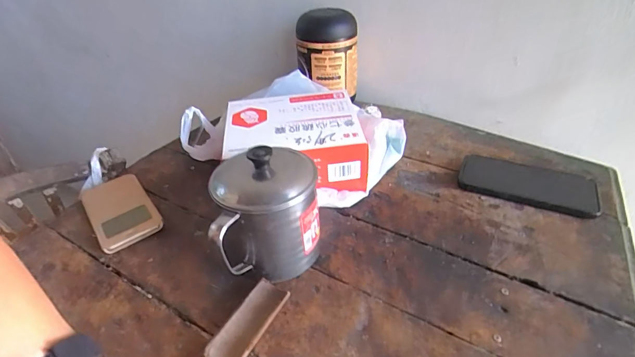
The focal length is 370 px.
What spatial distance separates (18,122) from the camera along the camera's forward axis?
144.5 cm

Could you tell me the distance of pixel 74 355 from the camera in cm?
22.9

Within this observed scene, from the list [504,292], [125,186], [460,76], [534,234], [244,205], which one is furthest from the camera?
[460,76]

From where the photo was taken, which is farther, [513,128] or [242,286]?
[513,128]

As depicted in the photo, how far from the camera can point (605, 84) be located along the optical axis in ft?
1.744

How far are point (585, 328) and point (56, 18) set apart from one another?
4.534ft

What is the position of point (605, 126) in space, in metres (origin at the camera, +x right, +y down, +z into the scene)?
(0.448, -0.081, 0.572)

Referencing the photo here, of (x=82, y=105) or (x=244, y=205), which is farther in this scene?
(x=82, y=105)

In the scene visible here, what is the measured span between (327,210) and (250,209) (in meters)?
0.164

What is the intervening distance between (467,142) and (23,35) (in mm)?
1356

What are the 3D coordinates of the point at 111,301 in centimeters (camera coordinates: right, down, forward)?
(-21.9, 13.0, 39.0)

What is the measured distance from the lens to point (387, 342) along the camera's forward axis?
334mm

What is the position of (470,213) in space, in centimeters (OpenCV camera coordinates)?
(19.2, 4.3, 45.9)

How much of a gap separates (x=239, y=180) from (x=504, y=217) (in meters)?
0.321

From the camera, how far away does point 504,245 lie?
414mm

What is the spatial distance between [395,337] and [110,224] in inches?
14.63

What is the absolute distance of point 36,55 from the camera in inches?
46.66

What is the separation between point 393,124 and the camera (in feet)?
1.760

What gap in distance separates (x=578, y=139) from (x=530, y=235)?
292 mm

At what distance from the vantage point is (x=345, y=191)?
1.594 feet

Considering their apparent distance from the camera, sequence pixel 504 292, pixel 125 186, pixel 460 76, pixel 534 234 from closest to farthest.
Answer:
pixel 504 292, pixel 534 234, pixel 125 186, pixel 460 76

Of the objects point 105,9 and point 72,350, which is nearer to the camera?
point 72,350

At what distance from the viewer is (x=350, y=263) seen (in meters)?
0.411
